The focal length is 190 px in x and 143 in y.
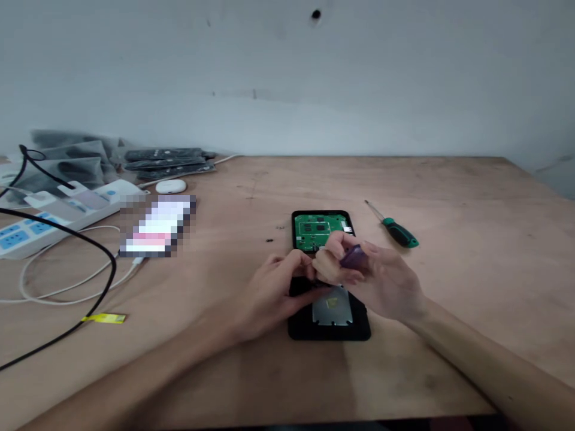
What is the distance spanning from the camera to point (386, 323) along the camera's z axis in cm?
25.1

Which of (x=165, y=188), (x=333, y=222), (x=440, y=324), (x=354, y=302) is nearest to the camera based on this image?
(x=440, y=324)

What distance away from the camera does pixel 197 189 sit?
0.432 metres

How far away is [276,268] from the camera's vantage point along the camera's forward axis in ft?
0.731

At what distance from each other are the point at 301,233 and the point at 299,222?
3.0 centimetres

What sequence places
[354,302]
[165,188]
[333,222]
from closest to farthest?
1. [354,302]
2. [333,222]
3. [165,188]

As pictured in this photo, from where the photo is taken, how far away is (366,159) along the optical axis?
0.527 m

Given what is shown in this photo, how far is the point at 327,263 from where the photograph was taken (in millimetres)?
211

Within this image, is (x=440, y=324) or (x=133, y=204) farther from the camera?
(x=133, y=204)

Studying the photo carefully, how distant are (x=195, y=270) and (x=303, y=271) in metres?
0.176

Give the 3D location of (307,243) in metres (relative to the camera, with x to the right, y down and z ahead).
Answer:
(0.035, 0.066, 0.325)

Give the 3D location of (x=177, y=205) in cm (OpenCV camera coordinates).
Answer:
(-21.5, -2.6, 37.4)

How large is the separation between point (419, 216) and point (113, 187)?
25.23 inches

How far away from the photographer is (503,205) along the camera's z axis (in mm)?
412

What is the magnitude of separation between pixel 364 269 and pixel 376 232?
16.0 centimetres

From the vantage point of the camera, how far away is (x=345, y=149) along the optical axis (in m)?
0.504

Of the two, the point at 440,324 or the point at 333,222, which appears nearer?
the point at 440,324

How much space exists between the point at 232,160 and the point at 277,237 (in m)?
0.323

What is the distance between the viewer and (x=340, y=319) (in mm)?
246

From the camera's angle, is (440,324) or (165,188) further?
(165,188)

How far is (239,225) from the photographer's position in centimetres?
36.3

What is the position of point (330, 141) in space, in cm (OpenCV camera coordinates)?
(11.0, -24.8, 48.1)

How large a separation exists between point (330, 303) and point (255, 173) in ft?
1.289
